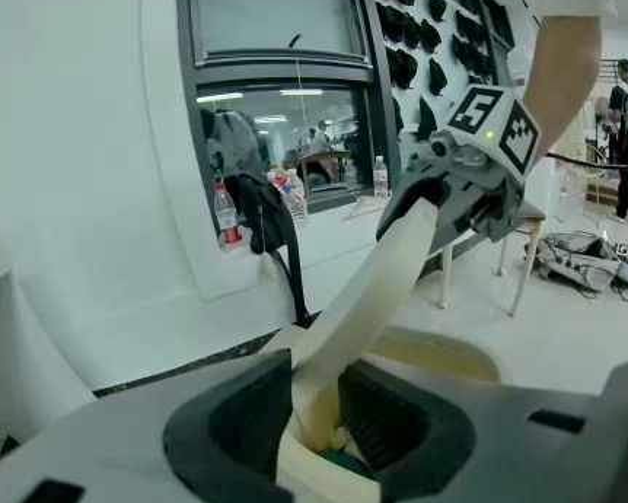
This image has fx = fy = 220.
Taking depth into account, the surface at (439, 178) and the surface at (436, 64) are 65 inches apart.
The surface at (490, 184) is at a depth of 6 inches.
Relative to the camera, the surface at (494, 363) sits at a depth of 8 inches.
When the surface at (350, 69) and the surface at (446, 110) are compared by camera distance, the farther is the surface at (446, 110).
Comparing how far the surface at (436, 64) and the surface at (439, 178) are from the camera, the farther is the surface at (436, 64).
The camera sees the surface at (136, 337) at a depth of 21 inches.
